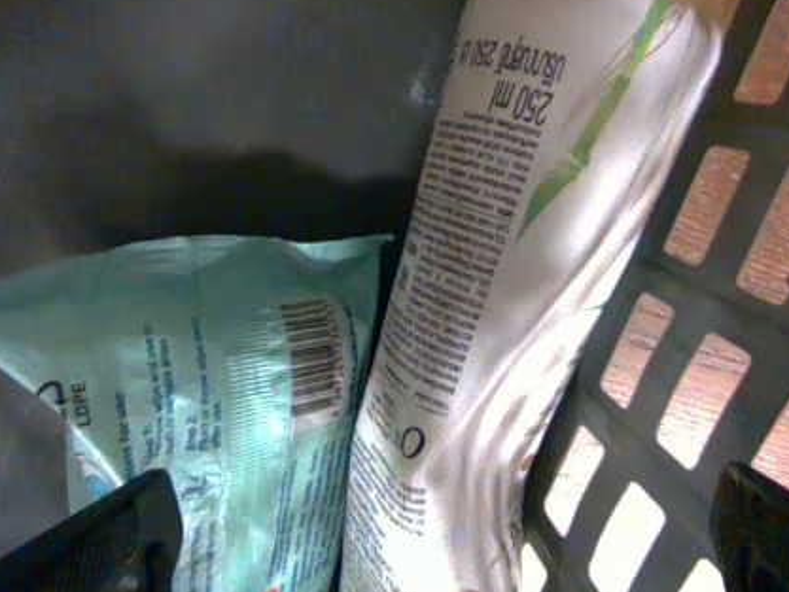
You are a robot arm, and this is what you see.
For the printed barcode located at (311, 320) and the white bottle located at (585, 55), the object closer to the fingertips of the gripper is the printed barcode.
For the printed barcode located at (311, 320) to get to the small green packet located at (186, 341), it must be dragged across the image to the left.
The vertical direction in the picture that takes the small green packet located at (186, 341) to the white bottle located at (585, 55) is up.
